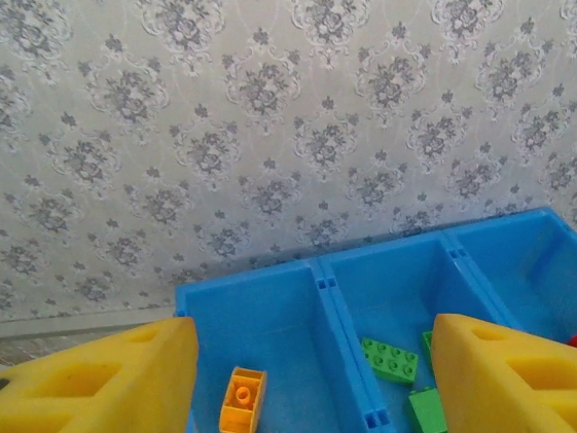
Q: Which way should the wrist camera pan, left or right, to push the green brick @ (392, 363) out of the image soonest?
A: left
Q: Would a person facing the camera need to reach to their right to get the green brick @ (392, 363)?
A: no
